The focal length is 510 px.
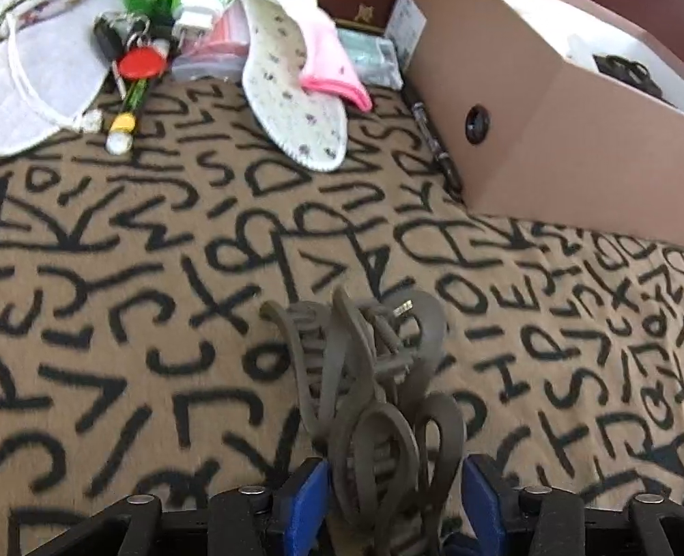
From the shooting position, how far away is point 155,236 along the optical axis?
0.731 ft

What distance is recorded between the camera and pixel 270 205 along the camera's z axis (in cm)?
25.9

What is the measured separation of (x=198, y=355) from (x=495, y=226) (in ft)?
0.664

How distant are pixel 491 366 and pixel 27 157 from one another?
26.6cm

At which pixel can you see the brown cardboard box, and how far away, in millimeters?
[568, 142], 271 millimeters

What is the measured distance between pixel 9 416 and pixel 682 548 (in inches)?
7.78

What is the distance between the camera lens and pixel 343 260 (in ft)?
0.804

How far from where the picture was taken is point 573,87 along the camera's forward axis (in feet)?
0.782

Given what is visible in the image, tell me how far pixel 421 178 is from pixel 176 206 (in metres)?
0.156

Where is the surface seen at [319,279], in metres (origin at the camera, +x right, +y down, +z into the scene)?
(-0.010, 0.000, 0.233)

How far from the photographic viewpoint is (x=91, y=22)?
28.6 cm

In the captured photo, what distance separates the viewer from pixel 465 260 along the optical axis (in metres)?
0.275

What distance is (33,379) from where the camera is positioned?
0.525 ft

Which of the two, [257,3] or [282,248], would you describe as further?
[257,3]

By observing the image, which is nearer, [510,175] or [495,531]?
[495,531]

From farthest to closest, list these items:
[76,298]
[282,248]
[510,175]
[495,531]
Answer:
1. [510,175]
2. [282,248]
3. [76,298]
4. [495,531]

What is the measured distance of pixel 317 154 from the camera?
29.6 centimetres

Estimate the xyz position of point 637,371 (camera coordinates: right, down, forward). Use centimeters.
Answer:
(17.2, 5.1, 25.8)
